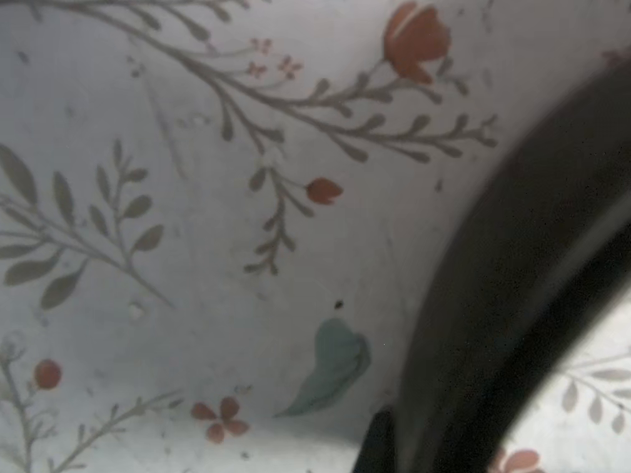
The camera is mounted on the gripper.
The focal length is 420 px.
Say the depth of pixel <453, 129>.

7.1cm.

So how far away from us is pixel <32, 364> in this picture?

11.2cm.

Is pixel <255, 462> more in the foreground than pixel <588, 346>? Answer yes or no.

No.

